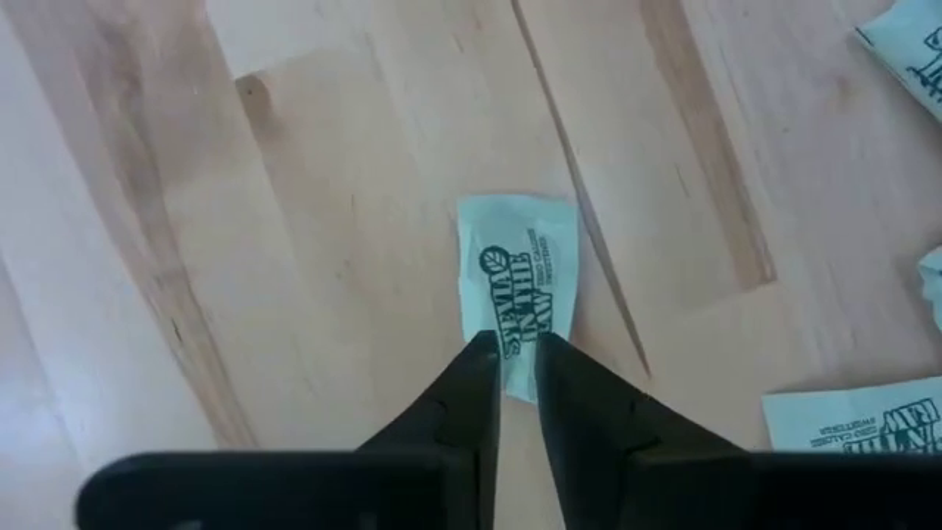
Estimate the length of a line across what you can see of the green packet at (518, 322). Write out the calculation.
Real size ≈ 5.7 cm
Edge pixels: (518, 196), (518, 398)
Size in pixels = 398 − 196 = 202 px
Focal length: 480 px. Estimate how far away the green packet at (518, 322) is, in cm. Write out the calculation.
Distance = focal length × real size ÷ size in pixels = 480 × 5.7 ÷ 202 = 13.5 cm
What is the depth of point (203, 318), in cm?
14.4
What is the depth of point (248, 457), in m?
0.04
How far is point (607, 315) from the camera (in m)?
0.14
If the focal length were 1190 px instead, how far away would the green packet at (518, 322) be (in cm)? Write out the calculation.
Distance = focal length × real size ÷ size in pixels = 1190 × 5.7 ÷ 202 = 33.6 cm
